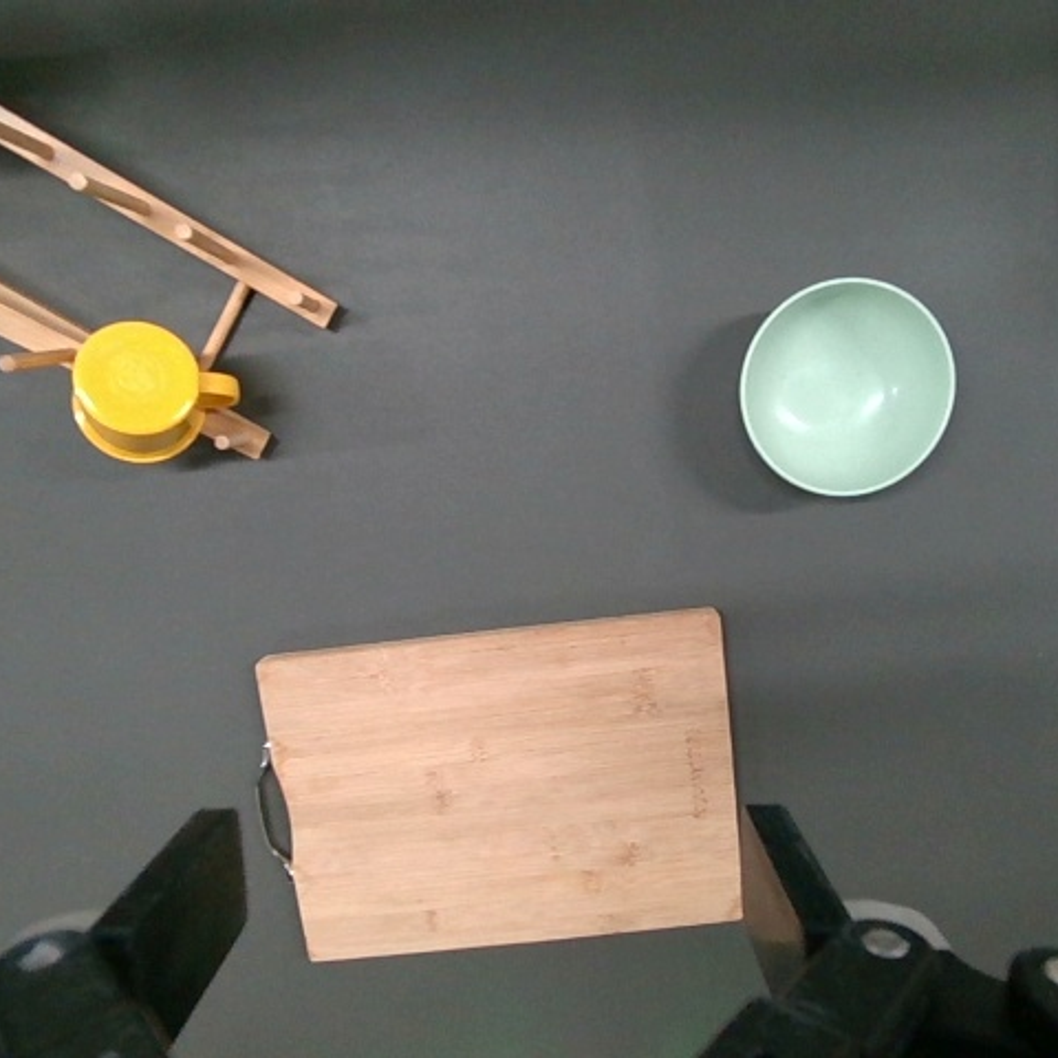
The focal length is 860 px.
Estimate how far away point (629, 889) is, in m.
0.633
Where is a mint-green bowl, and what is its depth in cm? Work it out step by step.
Position in the image: (847, 386)
Edges: (847, 278), (847, 497)
Size in pixels = 497 − 278 = 219 px
Real size ≈ 13.8 cm
Distance = focal length × real size ÷ size in pixels = 860 × 13.8 ÷ 219 = 54.2 cm
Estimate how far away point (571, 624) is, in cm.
60.5
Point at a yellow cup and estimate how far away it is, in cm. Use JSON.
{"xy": [146, 391], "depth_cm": 48.6}
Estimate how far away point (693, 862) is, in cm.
62.9
